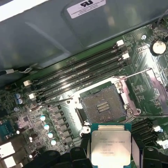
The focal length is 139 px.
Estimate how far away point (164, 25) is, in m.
0.21
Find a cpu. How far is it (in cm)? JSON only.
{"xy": [111, 147], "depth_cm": 14.4}
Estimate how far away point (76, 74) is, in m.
0.22
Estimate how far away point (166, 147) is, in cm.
22.0
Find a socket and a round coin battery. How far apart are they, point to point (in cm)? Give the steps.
Socket: pixel (102, 105), depth ≈ 21.6 cm
Round coin battery: pixel (158, 46), depth ≈ 20.9 cm
Difference across the image ≈ 12.4 cm
Depth difference = 21.6 - 20.9 = 0.7 cm
Total distance = √(difference across the image² + depth difference²) = √(12.4² + 0.7²) = 12.4 cm
